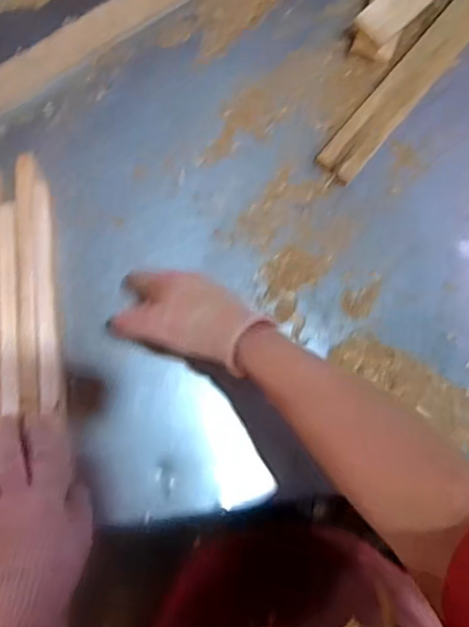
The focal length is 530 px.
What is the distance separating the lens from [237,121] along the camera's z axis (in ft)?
2.17

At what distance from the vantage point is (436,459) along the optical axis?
0.36 meters

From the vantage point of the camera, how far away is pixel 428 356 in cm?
63.9

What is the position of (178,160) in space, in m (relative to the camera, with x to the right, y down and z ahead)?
(-0.072, -0.194, 0.644)

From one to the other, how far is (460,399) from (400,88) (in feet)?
1.27

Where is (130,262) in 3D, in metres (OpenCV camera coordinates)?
(-0.124, -0.062, 0.608)

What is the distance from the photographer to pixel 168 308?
0.47m

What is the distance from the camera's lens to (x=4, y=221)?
0.55 meters

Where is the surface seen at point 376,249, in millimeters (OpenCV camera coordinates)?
(168, -81, 655)

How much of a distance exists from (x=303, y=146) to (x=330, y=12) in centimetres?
20.9

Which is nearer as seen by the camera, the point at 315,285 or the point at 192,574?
the point at 315,285

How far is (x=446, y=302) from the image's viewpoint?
0.65 metres

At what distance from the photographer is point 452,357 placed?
64.1 cm

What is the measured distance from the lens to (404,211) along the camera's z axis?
26.31 inches

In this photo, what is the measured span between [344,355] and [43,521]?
0.36m

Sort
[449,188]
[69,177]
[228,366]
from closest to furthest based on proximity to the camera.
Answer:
[228,366]
[69,177]
[449,188]

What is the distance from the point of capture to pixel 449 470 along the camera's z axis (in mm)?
361

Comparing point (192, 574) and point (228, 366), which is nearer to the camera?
point (228, 366)

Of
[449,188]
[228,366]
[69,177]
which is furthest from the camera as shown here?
[449,188]

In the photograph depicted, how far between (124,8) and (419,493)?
663 mm

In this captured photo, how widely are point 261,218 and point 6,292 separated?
308mm

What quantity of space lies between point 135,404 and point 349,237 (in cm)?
32.0
